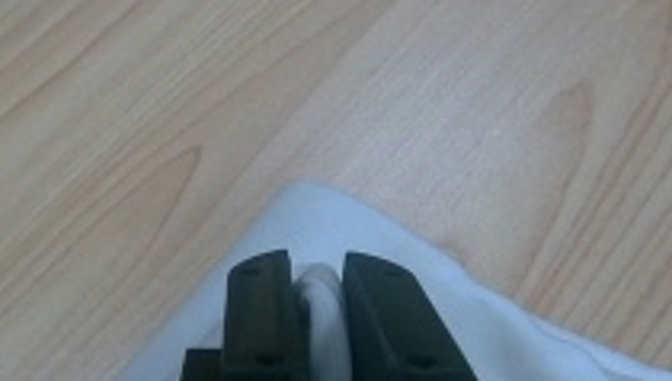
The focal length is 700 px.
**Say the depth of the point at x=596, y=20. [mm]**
The point at x=596, y=20 sits about 181 mm away.

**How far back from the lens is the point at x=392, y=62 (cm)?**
18.0 cm from the camera.

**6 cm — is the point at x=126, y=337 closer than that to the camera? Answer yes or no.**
no

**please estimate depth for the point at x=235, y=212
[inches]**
About 6.4 in from the camera.

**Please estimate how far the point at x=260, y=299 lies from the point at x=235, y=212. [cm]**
Somewhere around 7.1 cm.

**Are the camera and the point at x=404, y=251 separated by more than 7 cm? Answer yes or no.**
yes

